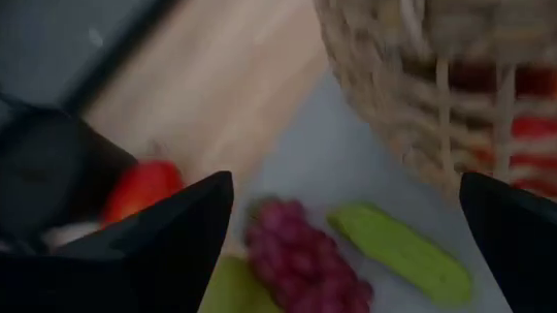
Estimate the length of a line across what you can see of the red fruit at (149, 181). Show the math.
True span ≈ 7.3 cm
Edges: (106, 203), (177, 168)
Apparent span = √((177 − 106)² + (203 − 168)²) = 79 px
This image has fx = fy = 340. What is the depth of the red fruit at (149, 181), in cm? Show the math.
Distance = focal length × true span ÷ apparent span = 340 × 7.3 ÷ 79 = 31.4 cm
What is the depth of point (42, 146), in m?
0.29
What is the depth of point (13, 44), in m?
0.45
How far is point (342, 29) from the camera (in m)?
0.18
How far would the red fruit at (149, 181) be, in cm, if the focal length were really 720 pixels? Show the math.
Distance = focal length × true span ÷ apparent span = 720 × 7.3 ÷ 79 = 66.5 cm
